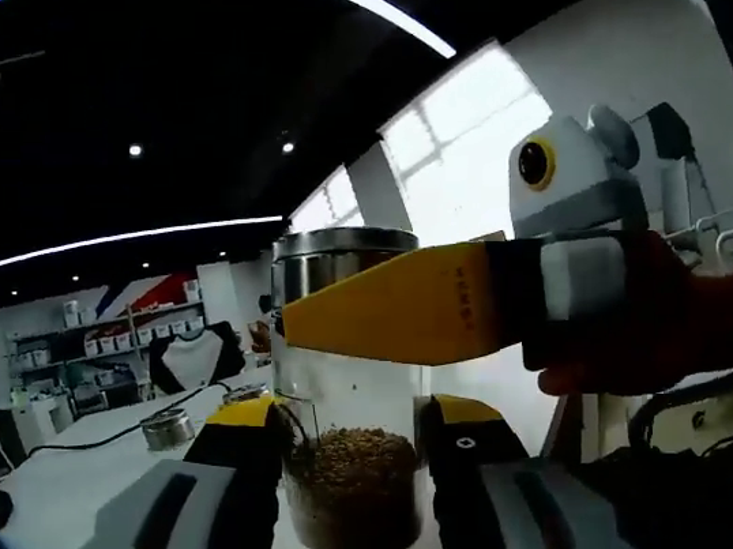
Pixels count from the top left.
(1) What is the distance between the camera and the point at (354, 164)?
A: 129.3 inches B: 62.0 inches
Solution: A
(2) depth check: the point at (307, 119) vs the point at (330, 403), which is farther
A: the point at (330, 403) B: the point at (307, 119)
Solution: B
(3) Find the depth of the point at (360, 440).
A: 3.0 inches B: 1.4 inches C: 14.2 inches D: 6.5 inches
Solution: A
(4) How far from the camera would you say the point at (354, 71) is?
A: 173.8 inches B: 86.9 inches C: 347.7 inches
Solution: B
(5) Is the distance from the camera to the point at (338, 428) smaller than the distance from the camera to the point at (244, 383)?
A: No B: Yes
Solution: B
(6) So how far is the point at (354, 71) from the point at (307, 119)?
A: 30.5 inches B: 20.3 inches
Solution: A
